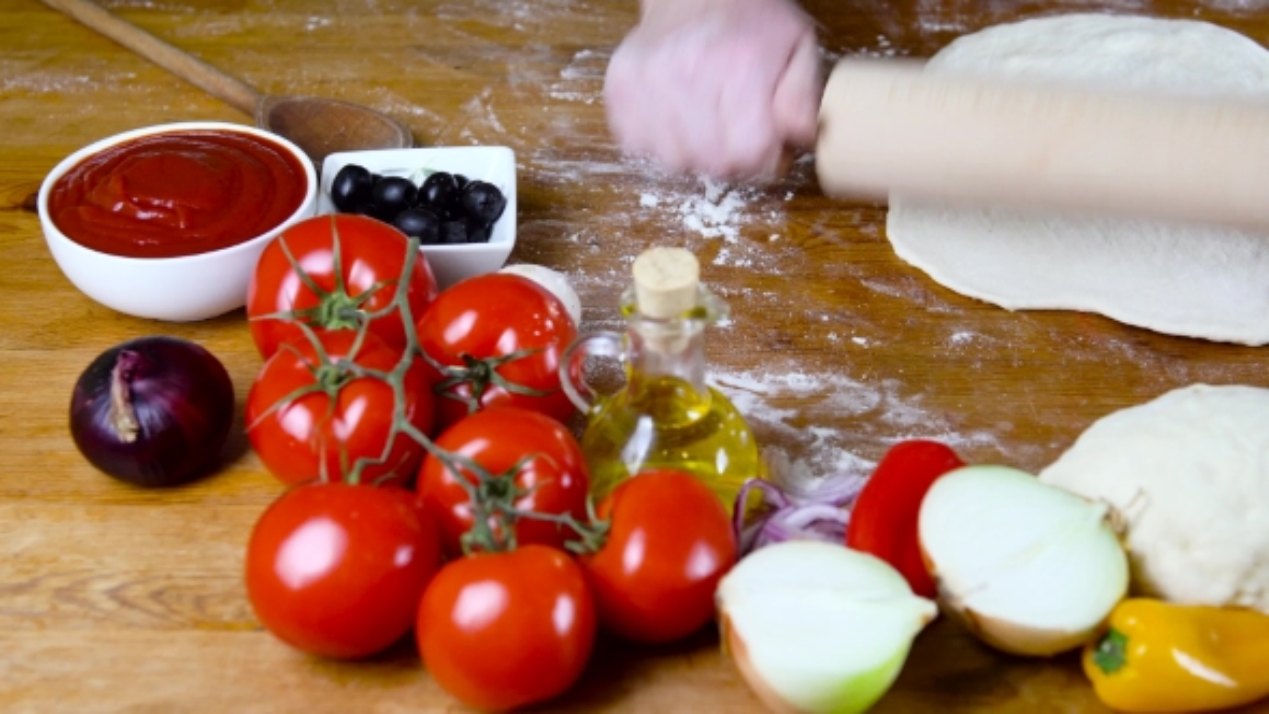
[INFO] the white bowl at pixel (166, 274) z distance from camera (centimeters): 83.3
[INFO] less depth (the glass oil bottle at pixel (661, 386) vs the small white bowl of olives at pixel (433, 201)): glass oil bottle
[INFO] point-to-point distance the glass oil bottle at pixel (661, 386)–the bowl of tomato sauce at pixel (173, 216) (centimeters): 24.8
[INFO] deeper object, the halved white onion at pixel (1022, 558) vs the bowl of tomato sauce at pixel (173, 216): bowl of tomato sauce
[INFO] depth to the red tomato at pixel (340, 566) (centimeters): 68.0
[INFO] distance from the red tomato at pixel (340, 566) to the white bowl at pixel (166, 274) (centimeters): 21.2
